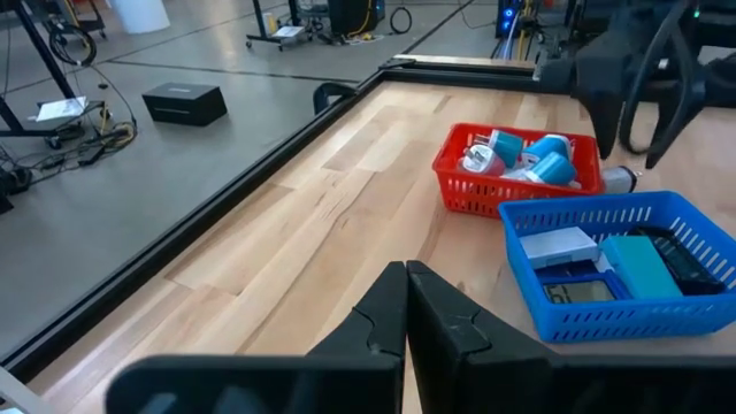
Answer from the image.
How far is point x=366, y=106 located from point x=629, y=312, in centimetres? Just the number. 50.9
Quick one: point x=202, y=300 nearer the lens than point x=629, y=312? Reply YES or NO. NO
Compared with point x=557, y=237, is point x=366, y=106 closer to the camera? Reply YES or NO. NO
I'm trying to figure out if point x=25, y=253 or point x=437, y=50 is closer to the camera. Which? point x=25, y=253
